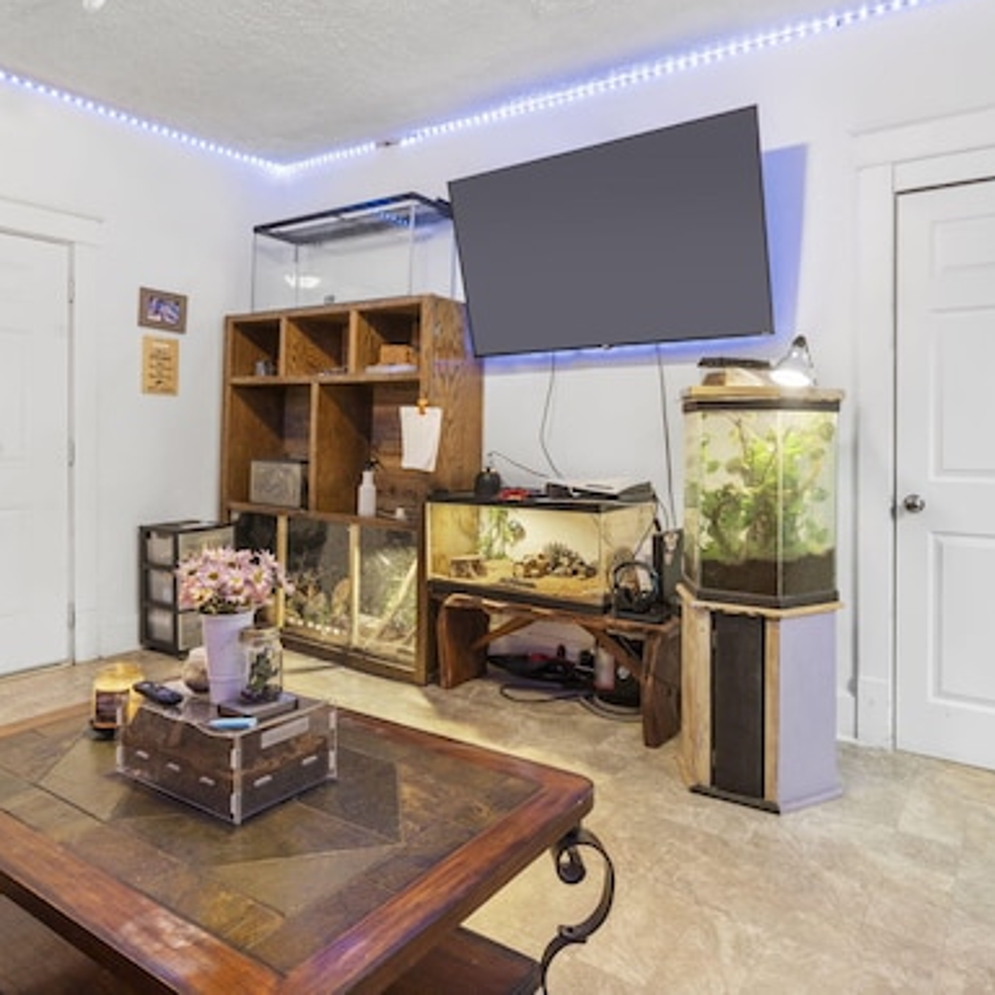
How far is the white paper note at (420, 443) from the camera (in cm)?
368.4
